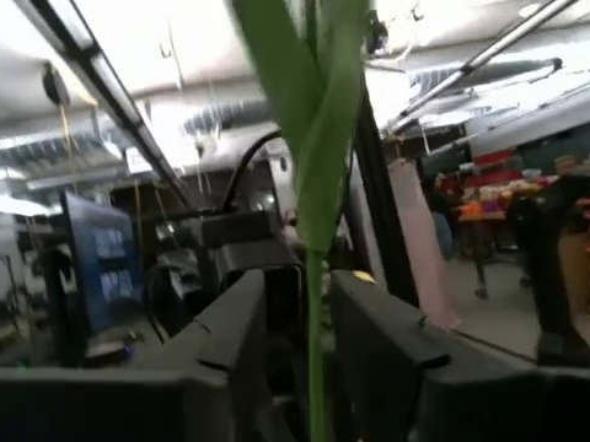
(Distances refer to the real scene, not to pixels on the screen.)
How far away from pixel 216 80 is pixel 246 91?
1.096ft

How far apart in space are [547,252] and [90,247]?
1.164m

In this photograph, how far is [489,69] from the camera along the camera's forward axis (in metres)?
4.731

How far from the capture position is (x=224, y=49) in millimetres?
3572

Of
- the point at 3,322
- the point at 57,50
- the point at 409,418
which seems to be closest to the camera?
the point at 409,418

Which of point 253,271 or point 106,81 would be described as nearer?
point 253,271

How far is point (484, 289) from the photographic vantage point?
475.3 cm

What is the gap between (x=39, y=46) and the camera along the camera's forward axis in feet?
9.731

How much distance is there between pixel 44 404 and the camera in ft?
0.108

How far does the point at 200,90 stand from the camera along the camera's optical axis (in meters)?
4.143

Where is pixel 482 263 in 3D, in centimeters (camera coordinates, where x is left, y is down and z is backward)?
(-234.4, 53.5, -518.0)

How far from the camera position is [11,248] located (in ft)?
15.628

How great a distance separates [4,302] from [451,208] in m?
5.716

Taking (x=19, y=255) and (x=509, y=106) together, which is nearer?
(x=19, y=255)

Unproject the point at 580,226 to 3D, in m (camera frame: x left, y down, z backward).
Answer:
(-2.489, 0.049, -3.652)

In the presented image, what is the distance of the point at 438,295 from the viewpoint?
382.3 centimetres

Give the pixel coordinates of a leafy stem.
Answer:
[318,135]

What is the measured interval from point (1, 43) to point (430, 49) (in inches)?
158.07
